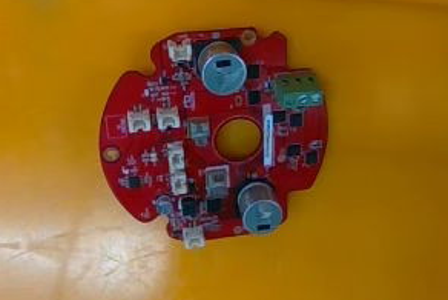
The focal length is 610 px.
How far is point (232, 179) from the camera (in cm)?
24.9
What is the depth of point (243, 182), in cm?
25.0
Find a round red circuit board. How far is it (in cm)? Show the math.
Pixel: (160, 140)
Endpoints: (99, 148), (325, 127)
Span in the image = sqrt((325 - 99)^2 + (148 - 127)^2) = 227 px
Physical span ≈ 9.1 cm
Distance = focal length * physical span / span in the image = 610 * 9.1 / 227 = 24.5 cm
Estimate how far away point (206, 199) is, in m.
0.250
